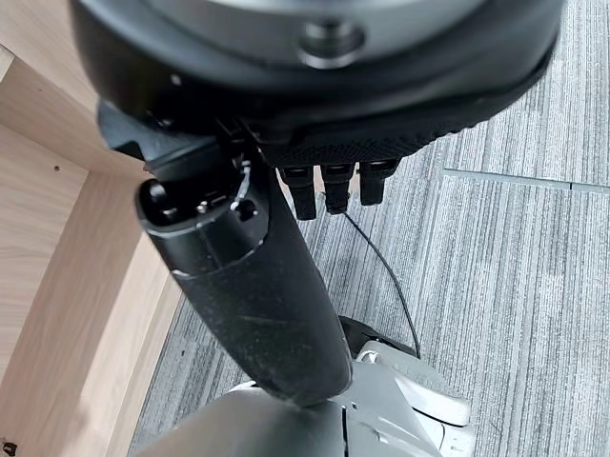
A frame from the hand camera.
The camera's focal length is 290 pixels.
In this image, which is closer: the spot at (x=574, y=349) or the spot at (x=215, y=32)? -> The spot at (x=215, y=32)
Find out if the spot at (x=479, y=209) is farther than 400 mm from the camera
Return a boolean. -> True
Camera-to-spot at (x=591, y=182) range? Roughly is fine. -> 565 mm
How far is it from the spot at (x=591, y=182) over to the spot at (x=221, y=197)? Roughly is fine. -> 779 mm
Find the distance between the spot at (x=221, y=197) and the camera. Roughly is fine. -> 66 mm
